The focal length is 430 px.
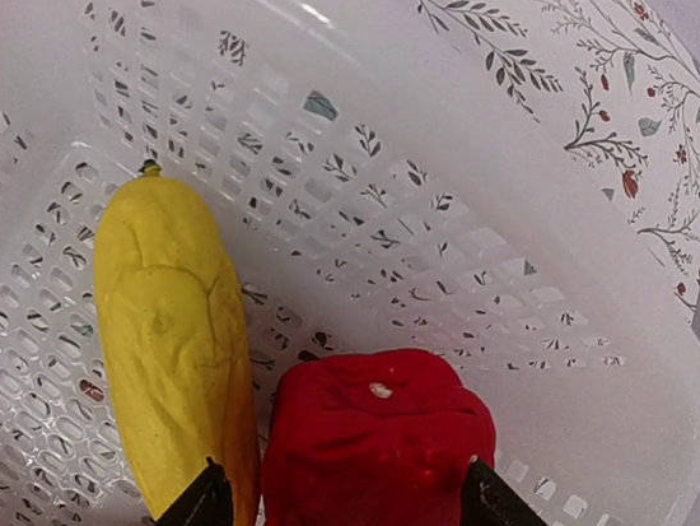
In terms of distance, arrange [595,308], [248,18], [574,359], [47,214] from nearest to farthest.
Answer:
[248,18]
[595,308]
[574,359]
[47,214]

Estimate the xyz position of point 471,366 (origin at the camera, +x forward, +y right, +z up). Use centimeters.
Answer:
(14.2, 4.2, -3.5)

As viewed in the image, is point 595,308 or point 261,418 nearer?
point 595,308

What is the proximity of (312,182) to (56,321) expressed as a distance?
11.8 cm

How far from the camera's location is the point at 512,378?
0.436 ft

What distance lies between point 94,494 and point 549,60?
0.302 m

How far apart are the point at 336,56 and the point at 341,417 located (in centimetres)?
8.1

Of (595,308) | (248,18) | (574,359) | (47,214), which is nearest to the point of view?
(248,18)

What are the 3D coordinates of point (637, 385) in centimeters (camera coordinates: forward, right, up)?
(9.3, 7.5, -3.2)

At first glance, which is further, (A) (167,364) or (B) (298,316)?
(B) (298,316)

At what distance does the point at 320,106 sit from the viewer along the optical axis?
7.3 centimetres

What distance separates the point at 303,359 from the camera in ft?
0.527

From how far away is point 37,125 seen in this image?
0.116m

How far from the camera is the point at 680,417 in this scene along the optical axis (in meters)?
0.089

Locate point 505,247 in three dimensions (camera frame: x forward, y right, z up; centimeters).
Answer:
(8.1, 3.0, 0.3)

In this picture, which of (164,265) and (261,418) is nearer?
(164,265)

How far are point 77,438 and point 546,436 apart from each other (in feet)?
0.582

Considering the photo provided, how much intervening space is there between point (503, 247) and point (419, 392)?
0.061m

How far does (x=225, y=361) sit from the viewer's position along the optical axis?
0.112 meters

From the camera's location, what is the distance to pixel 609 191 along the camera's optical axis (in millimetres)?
210

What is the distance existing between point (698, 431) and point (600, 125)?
0.180m

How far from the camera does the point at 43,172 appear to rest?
0.135m

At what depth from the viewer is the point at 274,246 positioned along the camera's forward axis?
14.0cm
